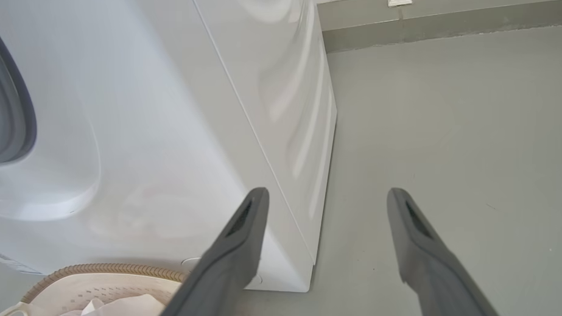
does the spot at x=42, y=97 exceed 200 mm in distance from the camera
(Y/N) Y
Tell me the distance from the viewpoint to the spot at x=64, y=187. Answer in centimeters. The z-distance from the camera to the spot at x=64, y=187 is 37 cm.
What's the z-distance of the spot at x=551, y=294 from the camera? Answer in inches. The spot at x=551, y=294 sits 14 in from the camera.
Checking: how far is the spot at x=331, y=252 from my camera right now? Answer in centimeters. The depth of the spot at x=331, y=252 is 51 cm.
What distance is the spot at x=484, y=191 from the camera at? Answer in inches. Seen from the camera, the spot at x=484, y=191 lies at a depth of 20 in.
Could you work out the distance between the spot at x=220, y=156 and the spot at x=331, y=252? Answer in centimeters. Measured in 3D, the distance from the spot at x=220, y=156 to the spot at x=331, y=252 is 34 cm.
